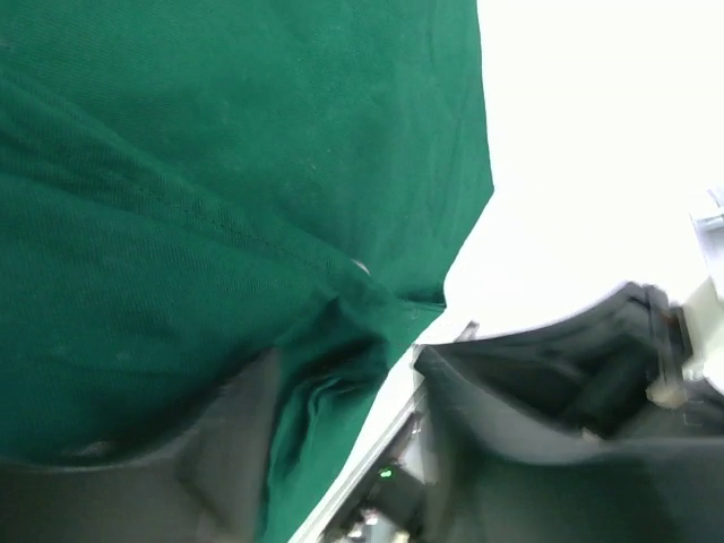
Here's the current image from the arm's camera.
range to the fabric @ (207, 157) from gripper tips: 7.4 cm
